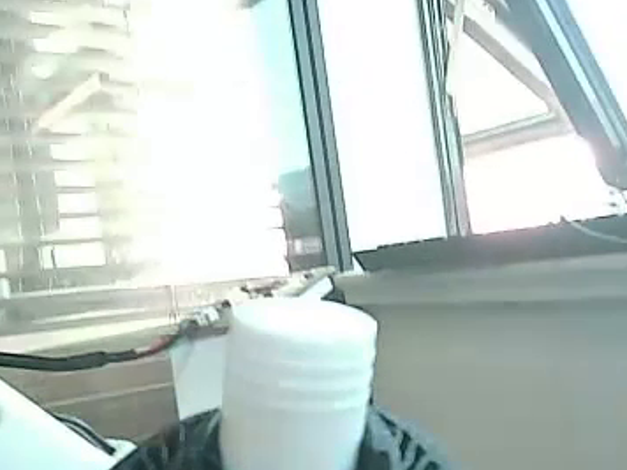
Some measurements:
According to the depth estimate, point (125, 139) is 69.5 cm from the camera.
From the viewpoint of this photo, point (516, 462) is 64.1 cm away.
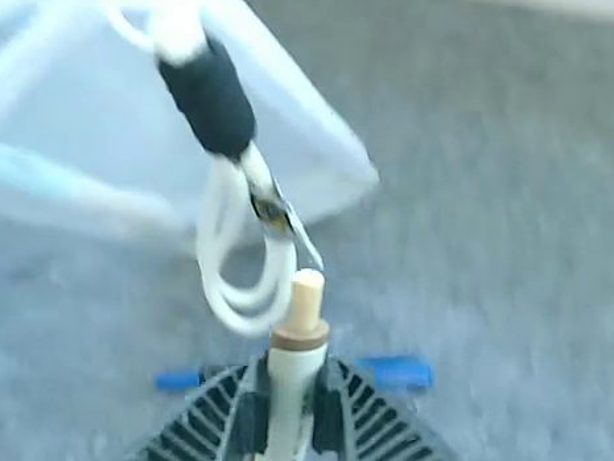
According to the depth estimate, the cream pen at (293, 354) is 12.2 cm from the camera.
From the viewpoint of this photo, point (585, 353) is 27.1 cm away.
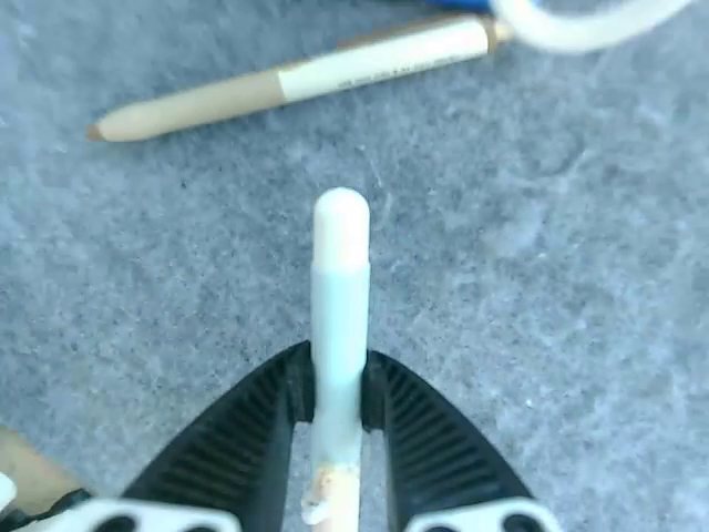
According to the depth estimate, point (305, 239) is 17.1 cm from the camera.
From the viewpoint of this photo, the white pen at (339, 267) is 11.1 cm away.
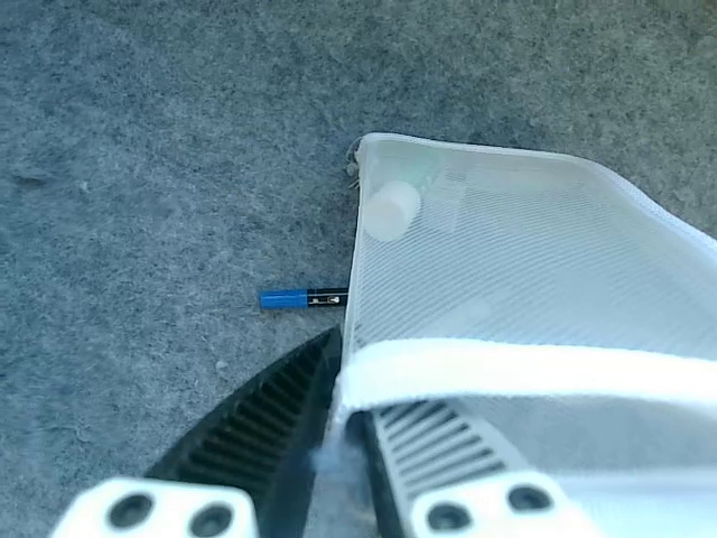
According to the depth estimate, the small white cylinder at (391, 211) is 26.0 cm from the camera.
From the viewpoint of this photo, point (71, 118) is 25.8 cm away.
